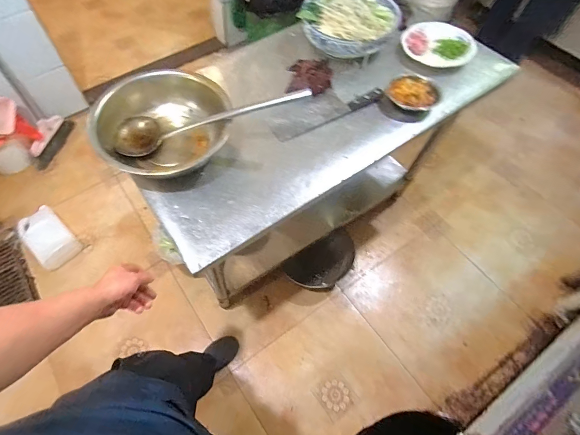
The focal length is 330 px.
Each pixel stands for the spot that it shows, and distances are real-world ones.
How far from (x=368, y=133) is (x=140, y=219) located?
1.22m

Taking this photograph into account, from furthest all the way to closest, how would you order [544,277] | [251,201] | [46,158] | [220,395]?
[544,277] → [46,158] → [220,395] → [251,201]

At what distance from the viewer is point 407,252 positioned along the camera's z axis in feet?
5.71

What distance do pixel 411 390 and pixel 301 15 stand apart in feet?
4.97

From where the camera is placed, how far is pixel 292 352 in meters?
1.47

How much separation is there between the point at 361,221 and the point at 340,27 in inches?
40.92

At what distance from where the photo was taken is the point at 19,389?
114.9 centimetres

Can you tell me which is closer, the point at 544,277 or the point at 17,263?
the point at 17,263

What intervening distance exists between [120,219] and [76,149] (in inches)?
19.28

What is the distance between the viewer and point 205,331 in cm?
141.2

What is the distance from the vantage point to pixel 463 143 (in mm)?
2115

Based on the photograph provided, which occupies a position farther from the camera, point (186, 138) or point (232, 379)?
point (232, 379)

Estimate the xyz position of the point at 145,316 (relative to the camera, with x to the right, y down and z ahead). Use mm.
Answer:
(-640, 440, 1404)

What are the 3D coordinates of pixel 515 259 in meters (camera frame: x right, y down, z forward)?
(1.268, 0.240, 2.055)

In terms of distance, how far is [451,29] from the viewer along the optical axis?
45.62 inches

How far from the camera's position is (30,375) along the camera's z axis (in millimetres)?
1191

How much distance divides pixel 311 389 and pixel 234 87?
1.21 meters

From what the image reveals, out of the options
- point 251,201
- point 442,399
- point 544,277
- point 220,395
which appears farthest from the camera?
point 544,277

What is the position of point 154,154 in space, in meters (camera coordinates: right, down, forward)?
(-0.360, -0.166, 0.842)

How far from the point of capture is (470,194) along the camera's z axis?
6.753 ft

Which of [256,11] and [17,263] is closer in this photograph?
[17,263]

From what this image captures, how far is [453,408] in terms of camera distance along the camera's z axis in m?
1.43

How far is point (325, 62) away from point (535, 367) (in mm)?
1138
